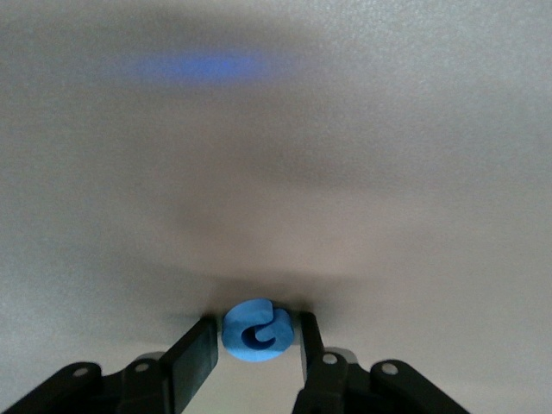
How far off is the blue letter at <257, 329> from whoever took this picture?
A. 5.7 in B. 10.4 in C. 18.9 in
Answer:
A
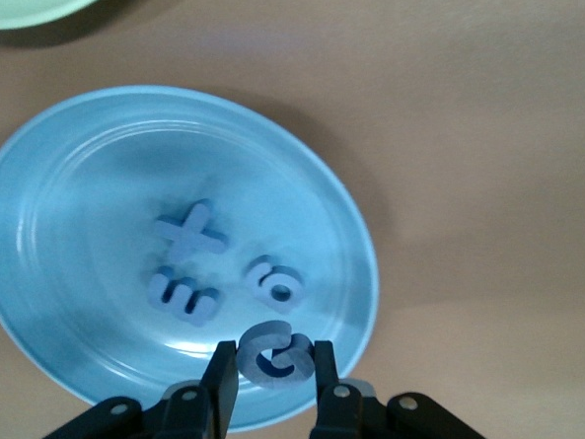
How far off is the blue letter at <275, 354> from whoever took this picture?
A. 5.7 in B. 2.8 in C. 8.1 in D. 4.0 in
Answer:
A
